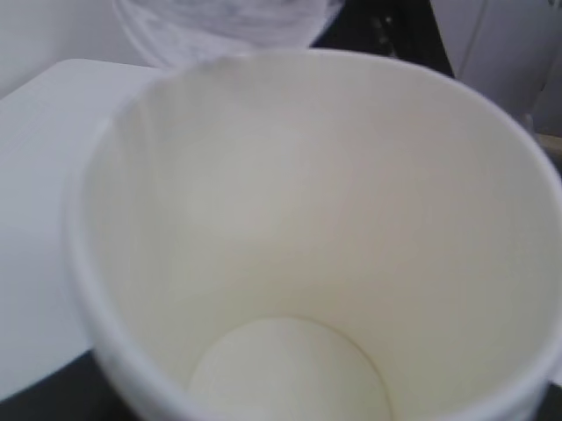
> Depth-wise, which is further back, the surface at 71,167 or the surface at 32,226?
The surface at 71,167.
> How much distance separates the camera from the surface at 2,337?
28.7 cm.
> the depth at the surface at 38,323?
30.0 cm.
> I'm wondering how far the surface at 48,363 is from the surface at 21,331.
3.4 cm.
> depth of the surface at 48,363
27.9 cm.
> Roughly how far is the surface at 32,226 from the surface at 71,333 in the actual scene?
12.3 cm.
